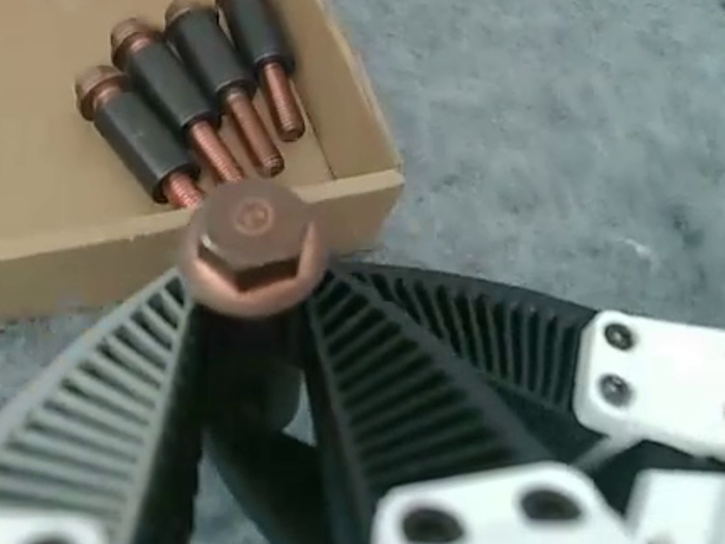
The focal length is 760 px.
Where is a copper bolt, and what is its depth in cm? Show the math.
Position in the image: (251, 250)
Endpoints: (201, 302), (302, 201)
Span in the image = √((302 − 201)² + (302 − 201)²) = 143 px
True span ≈ 2.1 cm
Distance from the camera = focal length × true span / span in the image = 760 × 2.1 / 143 = 11.2 cm
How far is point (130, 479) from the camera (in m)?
0.081
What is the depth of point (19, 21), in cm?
27.8
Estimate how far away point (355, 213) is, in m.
0.238
